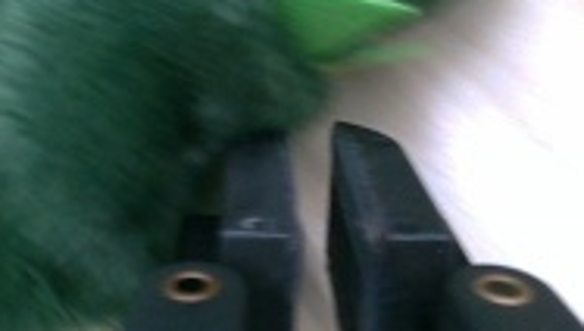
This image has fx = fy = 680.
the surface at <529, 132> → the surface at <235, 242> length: 8.2 cm
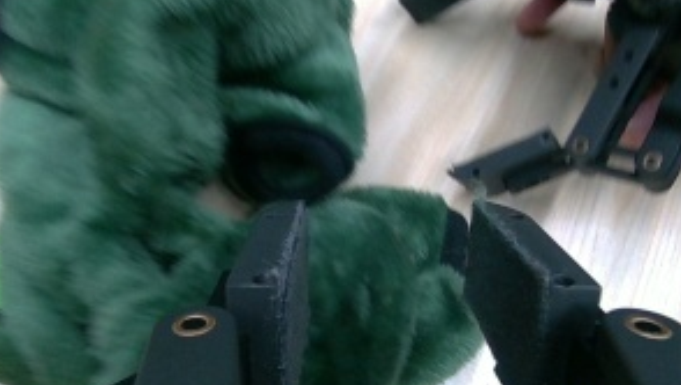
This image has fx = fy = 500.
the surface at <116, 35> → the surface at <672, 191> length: 23.2 cm
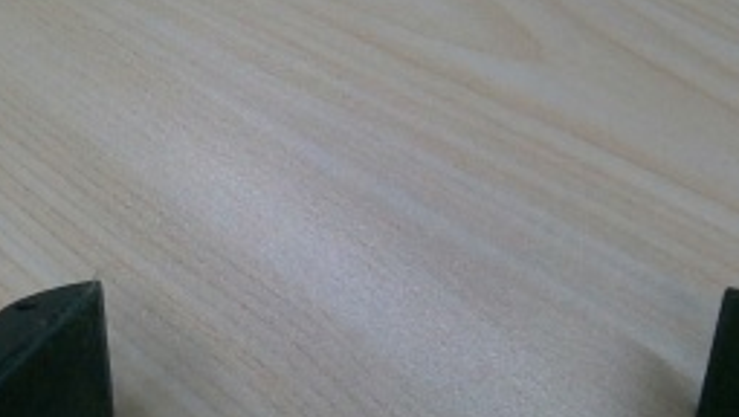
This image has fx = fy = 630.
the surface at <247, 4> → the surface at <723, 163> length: 10.5 cm
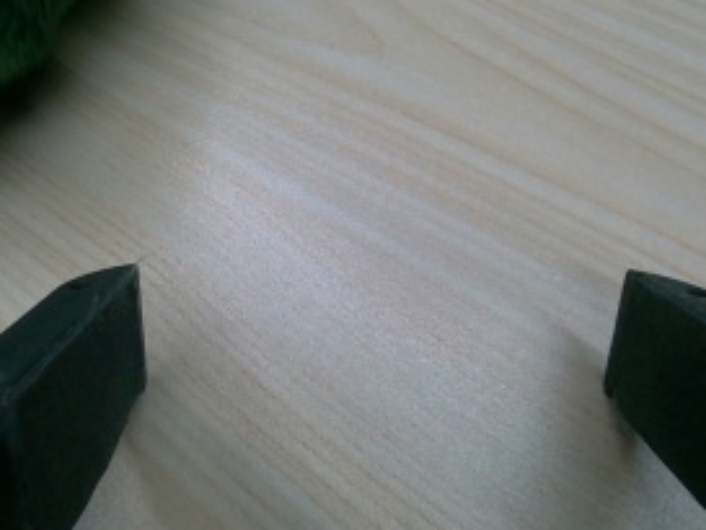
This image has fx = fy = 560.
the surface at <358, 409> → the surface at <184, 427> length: 3.0 cm
